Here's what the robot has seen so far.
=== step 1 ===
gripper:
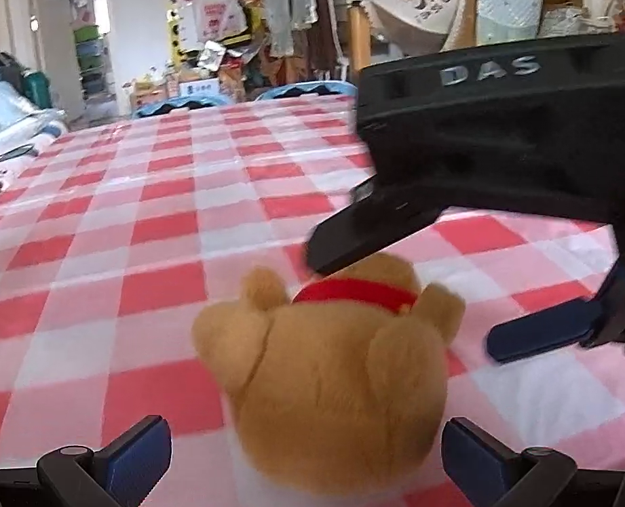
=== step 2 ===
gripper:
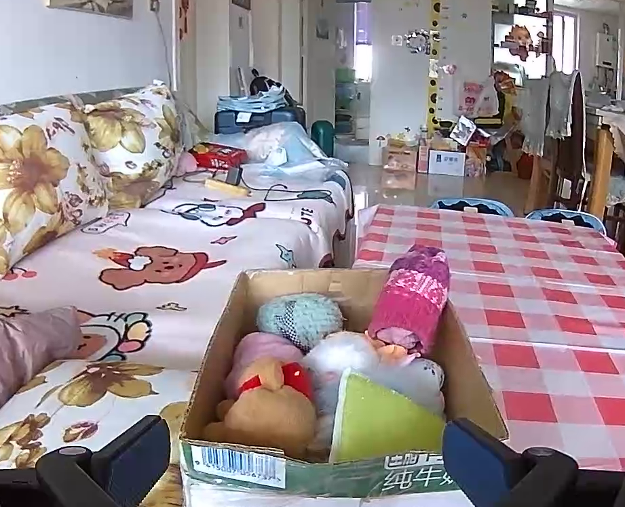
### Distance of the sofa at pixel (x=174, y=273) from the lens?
41.0 inches

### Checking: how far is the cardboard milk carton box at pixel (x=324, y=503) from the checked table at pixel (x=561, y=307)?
21.7 inches

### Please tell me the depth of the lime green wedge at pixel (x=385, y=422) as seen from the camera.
12.9 inches

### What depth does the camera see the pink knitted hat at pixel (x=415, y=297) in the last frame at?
16.6 inches

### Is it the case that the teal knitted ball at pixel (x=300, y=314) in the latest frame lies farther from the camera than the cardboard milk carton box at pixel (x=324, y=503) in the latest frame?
yes

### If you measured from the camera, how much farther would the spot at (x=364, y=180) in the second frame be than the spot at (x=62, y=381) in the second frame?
141.1 inches

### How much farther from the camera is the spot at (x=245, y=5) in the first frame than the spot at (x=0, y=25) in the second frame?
101.2 inches

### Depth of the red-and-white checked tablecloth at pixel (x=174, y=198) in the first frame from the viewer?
17.7 inches

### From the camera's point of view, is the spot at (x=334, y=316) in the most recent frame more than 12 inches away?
yes

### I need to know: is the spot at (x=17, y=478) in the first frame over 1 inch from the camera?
yes

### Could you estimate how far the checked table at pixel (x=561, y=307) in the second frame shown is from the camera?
27.0 inches

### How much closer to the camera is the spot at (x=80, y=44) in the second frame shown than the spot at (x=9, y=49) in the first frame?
62.4 inches

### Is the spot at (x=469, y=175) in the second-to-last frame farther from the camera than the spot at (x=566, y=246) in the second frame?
no

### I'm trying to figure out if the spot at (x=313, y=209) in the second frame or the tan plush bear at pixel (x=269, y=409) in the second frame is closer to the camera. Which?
the tan plush bear at pixel (x=269, y=409) in the second frame

